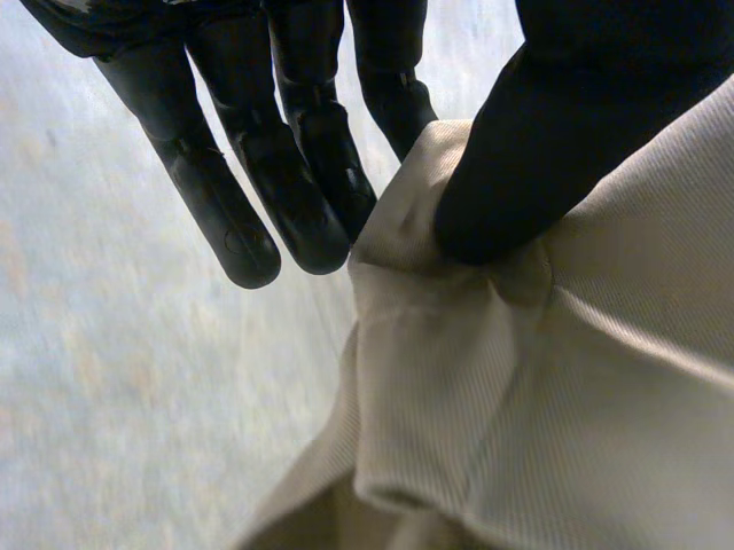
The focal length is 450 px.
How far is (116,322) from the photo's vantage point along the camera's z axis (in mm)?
556

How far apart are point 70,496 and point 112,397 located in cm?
11.2

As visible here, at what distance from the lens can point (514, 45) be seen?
35.42 inches

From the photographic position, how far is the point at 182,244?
604mm

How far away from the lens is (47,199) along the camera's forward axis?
1.853 ft

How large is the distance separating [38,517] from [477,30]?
40.19 inches

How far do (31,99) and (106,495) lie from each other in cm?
51.2

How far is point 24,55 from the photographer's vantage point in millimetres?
599

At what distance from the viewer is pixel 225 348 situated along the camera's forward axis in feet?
1.931

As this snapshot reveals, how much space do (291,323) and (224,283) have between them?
4.18 inches

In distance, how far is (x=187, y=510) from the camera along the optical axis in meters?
0.531

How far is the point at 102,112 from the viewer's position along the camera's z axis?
612 mm

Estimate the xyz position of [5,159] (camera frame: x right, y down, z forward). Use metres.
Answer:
(-0.456, -0.150, 0.561)

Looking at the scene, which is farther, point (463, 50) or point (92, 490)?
point (463, 50)

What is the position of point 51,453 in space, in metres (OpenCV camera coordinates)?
(-0.358, 0.197, 0.503)

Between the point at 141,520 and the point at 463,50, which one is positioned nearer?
the point at 141,520

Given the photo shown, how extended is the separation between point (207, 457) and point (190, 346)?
0.139 metres

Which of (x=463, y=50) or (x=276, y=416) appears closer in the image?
(x=276, y=416)

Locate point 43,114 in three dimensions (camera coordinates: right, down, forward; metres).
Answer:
(-0.428, -0.218, 0.588)

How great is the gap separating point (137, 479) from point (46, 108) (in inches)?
19.38

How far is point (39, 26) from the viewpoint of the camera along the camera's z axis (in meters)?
0.615
